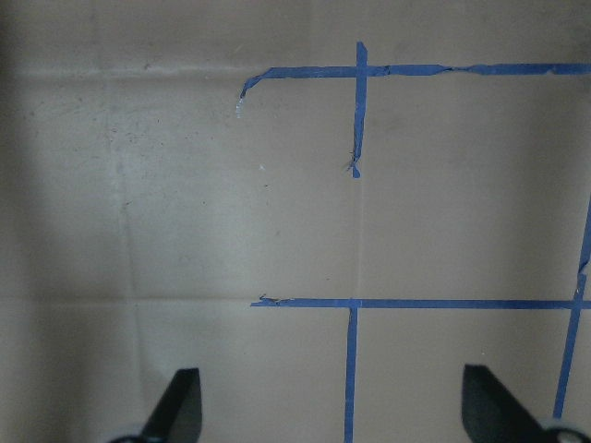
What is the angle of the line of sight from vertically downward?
15°
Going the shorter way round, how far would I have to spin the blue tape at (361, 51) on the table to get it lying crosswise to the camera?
88°
